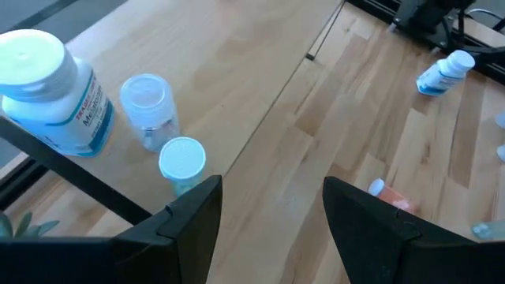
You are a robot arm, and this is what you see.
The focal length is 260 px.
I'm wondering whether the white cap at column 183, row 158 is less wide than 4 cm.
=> Yes
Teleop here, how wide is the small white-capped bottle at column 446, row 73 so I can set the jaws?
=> 5.3 cm
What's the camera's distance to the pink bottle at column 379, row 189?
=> 37.4 cm
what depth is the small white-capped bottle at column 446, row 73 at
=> 44.7 cm
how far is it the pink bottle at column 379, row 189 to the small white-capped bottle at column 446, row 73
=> 25.7 cm
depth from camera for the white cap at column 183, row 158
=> 14.7 cm
